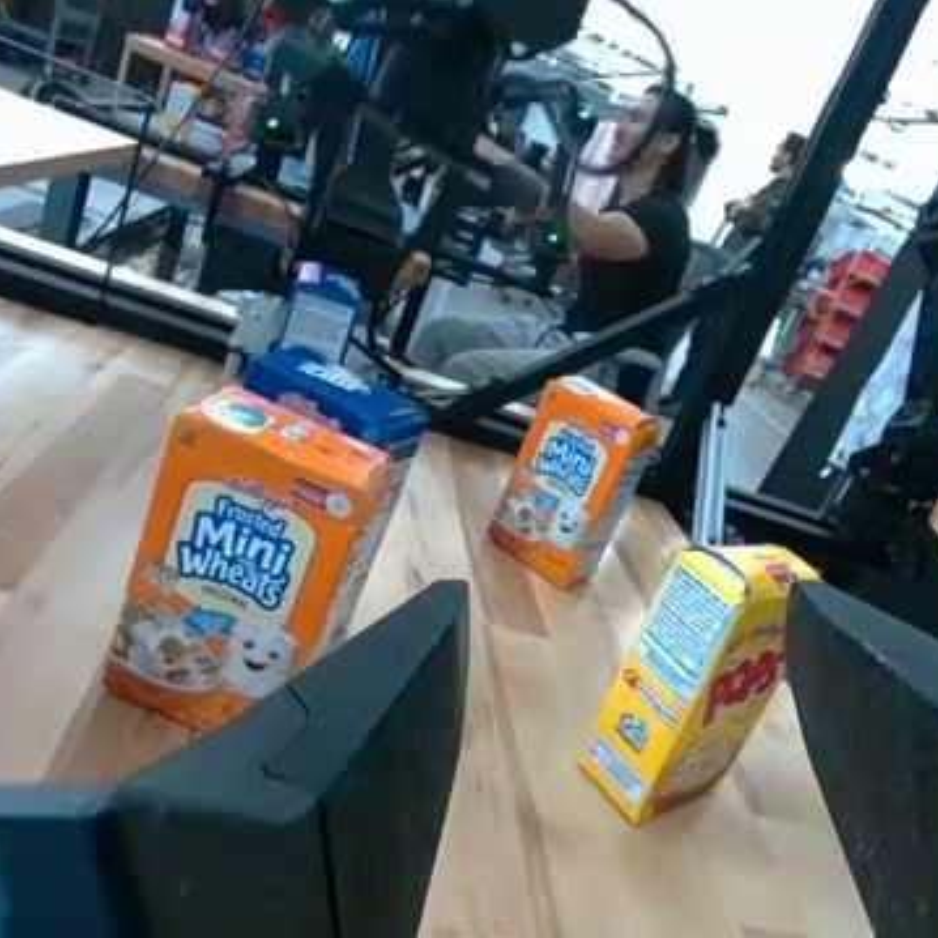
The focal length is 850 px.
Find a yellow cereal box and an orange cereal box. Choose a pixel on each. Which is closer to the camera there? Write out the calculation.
Yellow cereal box: pixel (698, 678), depth ≈ 35.8 cm
Orange cereal box: pixel (589, 445), depth ≈ 55.7 cm
Compare the depths: 35.8 < 55.7
Closer: yellow cereal box
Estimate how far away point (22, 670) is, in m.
0.323
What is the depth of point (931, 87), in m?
3.847
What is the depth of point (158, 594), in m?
0.315
